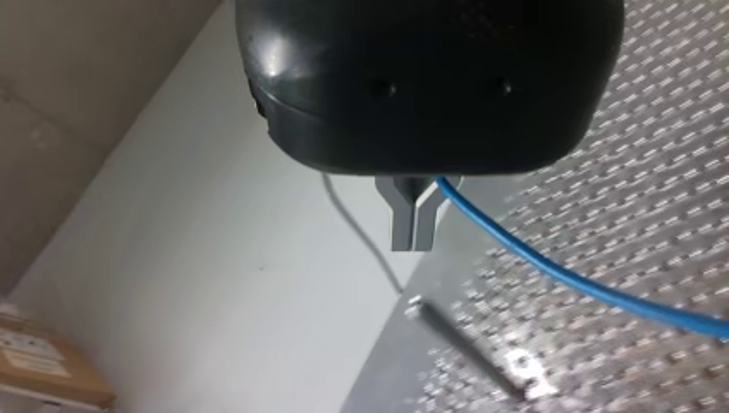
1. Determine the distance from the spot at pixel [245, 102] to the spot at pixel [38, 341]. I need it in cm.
103.5 cm
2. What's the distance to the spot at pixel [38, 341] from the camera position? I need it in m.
1.538 m
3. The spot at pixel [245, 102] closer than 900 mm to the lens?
No
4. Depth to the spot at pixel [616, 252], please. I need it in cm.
36.2 cm
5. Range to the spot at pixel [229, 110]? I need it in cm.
197.7 cm
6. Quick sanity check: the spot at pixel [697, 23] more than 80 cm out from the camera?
No
